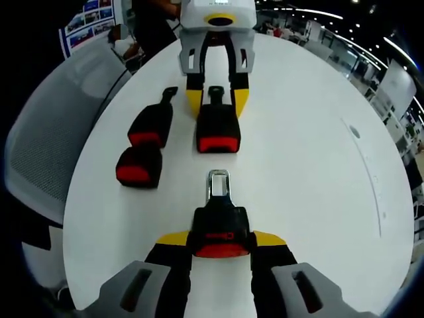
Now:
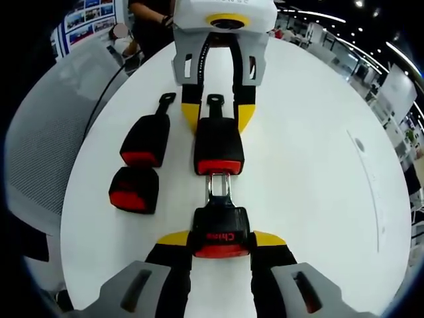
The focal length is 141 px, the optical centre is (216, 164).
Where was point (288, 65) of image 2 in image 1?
[285, 61]
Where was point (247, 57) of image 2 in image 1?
[239, 49]
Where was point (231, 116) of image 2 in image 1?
[229, 102]
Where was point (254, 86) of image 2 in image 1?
[246, 73]
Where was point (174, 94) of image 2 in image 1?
[176, 88]
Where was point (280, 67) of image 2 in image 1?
[277, 63]
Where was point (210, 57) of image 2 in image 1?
[209, 55]
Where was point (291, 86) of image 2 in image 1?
[288, 79]
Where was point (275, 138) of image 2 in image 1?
[271, 123]
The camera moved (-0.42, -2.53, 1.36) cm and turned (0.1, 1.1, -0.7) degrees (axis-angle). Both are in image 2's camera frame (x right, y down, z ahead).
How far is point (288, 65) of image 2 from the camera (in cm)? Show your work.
Match in image 1: (285, 61)
Lens distortion: too large to triangulate
Depth ≈ 39.3 cm
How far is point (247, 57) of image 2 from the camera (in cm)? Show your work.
Match in image 1: (239, 49)
Lens distortion: too large to triangulate
Depth ≈ 11.7 cm
